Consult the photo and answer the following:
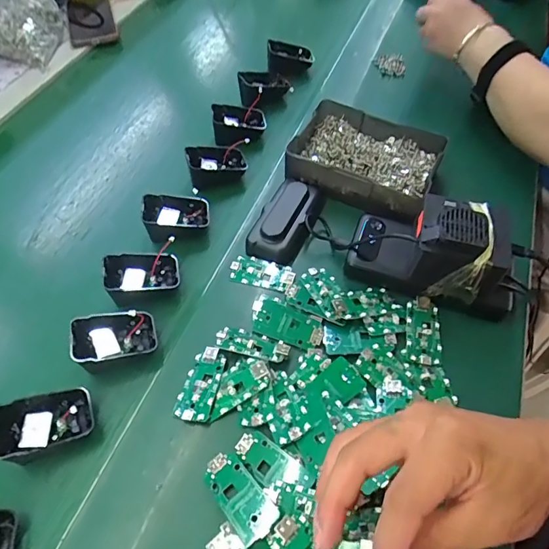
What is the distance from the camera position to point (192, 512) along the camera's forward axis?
0.32 meters

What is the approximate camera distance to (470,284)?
38.4 cm

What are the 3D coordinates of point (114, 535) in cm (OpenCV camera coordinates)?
(-11.3, 18.5, 31.5)

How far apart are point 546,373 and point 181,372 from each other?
0.91 metres

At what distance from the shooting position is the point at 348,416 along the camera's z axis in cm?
34.3

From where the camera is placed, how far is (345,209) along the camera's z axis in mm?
506

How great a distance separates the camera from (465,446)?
215 millimetres

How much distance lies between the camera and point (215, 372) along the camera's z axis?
1.239 feet

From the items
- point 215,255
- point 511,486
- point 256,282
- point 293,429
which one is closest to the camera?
point 511,486

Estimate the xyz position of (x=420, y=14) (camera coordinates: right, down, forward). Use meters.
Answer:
(0.209, -0.373, 0.636)

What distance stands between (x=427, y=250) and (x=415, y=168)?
15.1 centimetres

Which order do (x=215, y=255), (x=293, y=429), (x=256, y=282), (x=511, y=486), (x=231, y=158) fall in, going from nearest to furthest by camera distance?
(x=511, y=486) → (x=293, y=429) → (x=256, y=282) → (x=215, y=255) → (x=231, y=158)

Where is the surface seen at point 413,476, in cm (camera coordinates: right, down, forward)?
(6.8, 9.8, 21.6)

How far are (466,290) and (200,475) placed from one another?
271mm

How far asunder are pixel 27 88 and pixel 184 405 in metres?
0.60

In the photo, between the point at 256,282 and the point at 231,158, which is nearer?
the point at 256,282

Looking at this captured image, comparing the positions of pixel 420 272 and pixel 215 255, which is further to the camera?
pixel 215 255

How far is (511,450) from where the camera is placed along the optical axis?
0.726ft

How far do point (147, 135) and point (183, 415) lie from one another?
40.7 cm

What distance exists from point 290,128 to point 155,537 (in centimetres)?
53.2

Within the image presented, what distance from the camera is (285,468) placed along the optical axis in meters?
0.33

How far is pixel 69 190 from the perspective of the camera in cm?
53.9

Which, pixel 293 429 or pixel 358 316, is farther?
pixel 358 316
